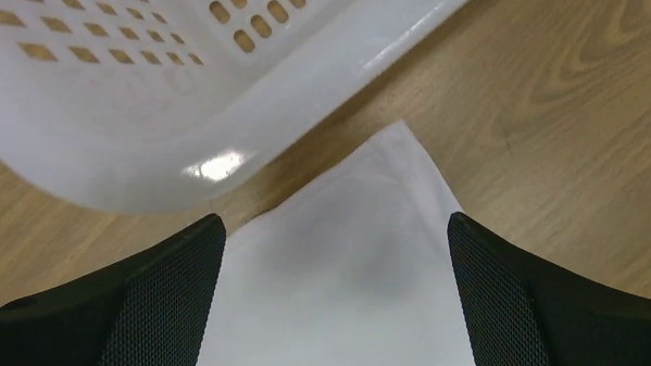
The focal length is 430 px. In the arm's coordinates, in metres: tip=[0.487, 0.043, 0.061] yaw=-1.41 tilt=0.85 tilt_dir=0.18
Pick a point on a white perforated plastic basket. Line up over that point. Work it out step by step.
White perforated plastic basket: at (122, 123)
Where the gripper would land: (339, 210)
Error right in the picture: about -0.042 m
Error up in the picture: about 0.031 m
Picture right, in the arm's axes = (cos(yaw), sin(yaw)) = (cos(-1.41), sin(-1.41)) = (0.160, -0.987)
Picture up, in the arm's axes = (-sin(yaw), cos(yaw)) = (0.987, 0.160)
Move = error right * picture right + error up * picture up = -0.042 * (0.160, -0.987) + 0.031 * (0.987, 0.160) = (0.024, 0.046) m
New position = tip + move = (0.487, 0.043) + (0.024, 0.046) = (0.511, 0.089) m
Distance to move = sqrt(0.024^2 + 0.046^2) = 0.052 m
Lined up to begin with (within 0.02 m)? 0.052 >= 0.02, so no
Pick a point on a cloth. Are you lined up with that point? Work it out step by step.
Cloth: at (337, 328)
Where the gripper would land: (339, 210)
Error right in the picture: about -0.002 m
Error up in the picture: about -0.054 m
Picture right, in the arm's axes = (cos(yaw), sin(yaw)) = (cos(-1.41), sin(-1.41)) = (0.160, -0.987)
Picture up, in the arm's axes = (-sin(yaw), cos(yaw)) = (0.987, 0.160)
Move = error right * picture right + error up * picture up = -0.002 * (0.160, -0.987) + (-0.054) * (0.987, 0.160) = (-0.054, -0.007) m
New position = tip + move = (0.487, 0.043) + (-0.054, -0.007) = (0.433, 0.036) m
Distance to move = sqrt((-0.054)^2 + (-0.007)^2) = 0.054 m
Lined up (within 0.02 m)? 0.054 >= 0.02, so no
